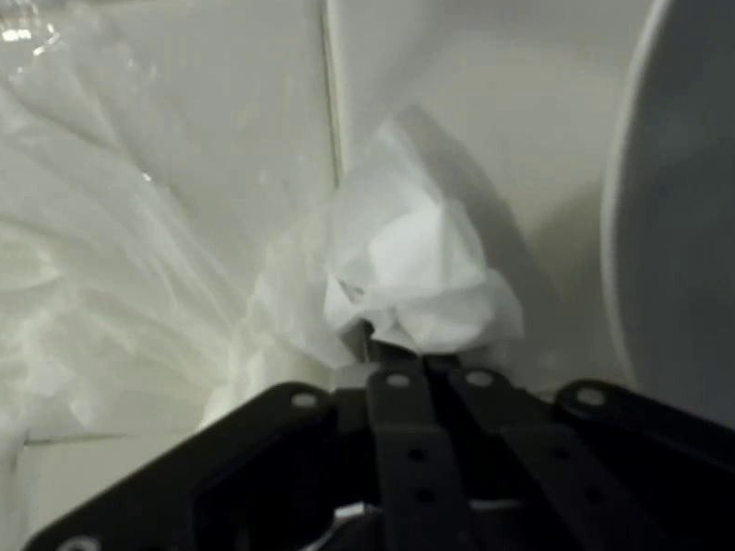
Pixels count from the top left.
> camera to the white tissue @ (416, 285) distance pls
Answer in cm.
Approximately 14.3 centimeters.
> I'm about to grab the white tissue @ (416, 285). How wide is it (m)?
0.038 meters or so.
